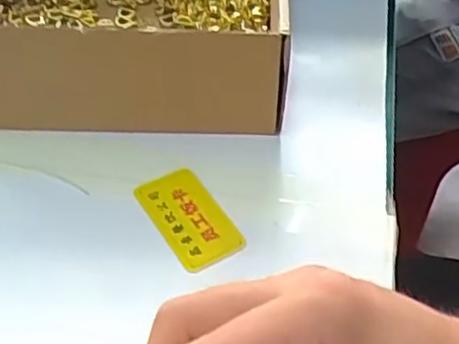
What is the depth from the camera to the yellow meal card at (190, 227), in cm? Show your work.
Opposite edges: (159, 176), (219, 262)
Physical size parallel to the image plane ~ 5.6 cm
Size in the image = sqrt((219 - 159)**2 + (262 - 176)**2) = 105 px
Focal length ~ 670 px
Depth = focal length * physical size / size in the image = 670 * 5.6 / 105 = 35.7 cm
